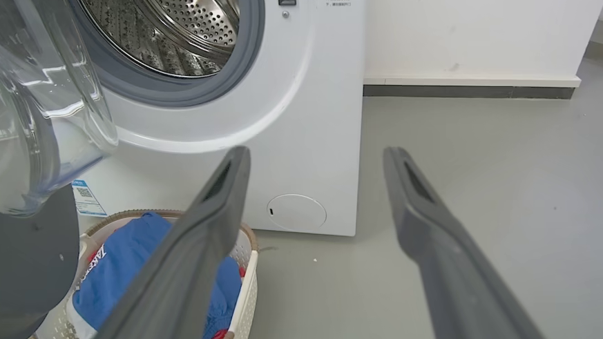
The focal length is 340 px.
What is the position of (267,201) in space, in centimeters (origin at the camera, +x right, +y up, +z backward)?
(-6.4, -5.7, -64.6)

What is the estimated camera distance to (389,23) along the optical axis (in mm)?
960

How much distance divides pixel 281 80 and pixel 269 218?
300mm

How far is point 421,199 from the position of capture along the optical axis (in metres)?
0.091

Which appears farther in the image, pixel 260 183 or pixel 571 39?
pixel 571 39

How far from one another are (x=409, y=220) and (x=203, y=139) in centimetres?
53.3

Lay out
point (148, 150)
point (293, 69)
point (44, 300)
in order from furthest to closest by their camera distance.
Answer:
point (148, 150) > point (293, 69) > point (44, 300)

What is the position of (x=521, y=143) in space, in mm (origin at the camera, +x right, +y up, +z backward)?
(594, 69, -901)

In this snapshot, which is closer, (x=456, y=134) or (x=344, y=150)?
(x=344, y=150)

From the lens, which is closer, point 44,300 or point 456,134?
point 44,300

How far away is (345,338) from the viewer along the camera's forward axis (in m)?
0.585

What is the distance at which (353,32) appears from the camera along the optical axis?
1.326ft

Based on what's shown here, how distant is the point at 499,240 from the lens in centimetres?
69.4

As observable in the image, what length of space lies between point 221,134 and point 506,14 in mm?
863

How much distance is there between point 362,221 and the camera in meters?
0.755

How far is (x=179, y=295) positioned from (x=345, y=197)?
550 mm

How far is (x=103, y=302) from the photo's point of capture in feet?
1.766

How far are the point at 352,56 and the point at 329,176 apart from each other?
21.9 cm

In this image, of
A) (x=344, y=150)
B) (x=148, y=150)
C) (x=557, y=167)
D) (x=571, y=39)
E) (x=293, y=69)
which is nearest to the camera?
(x=293, y=69)

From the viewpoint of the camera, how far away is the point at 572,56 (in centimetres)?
94.8

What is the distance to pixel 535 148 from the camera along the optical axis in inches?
34.79

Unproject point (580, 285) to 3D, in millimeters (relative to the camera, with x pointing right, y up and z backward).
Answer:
(501, -210, -608)

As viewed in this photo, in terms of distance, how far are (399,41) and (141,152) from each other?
778 mm
